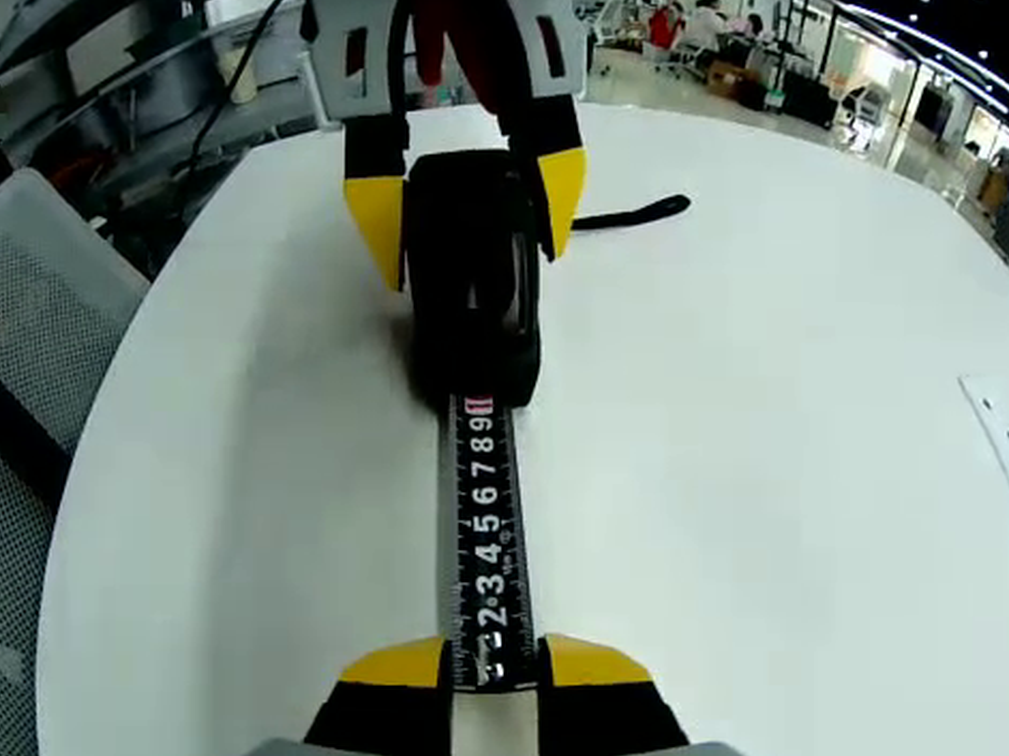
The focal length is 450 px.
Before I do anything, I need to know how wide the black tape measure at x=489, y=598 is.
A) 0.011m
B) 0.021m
B)

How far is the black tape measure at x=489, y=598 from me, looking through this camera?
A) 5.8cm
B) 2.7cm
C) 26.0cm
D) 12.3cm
D)

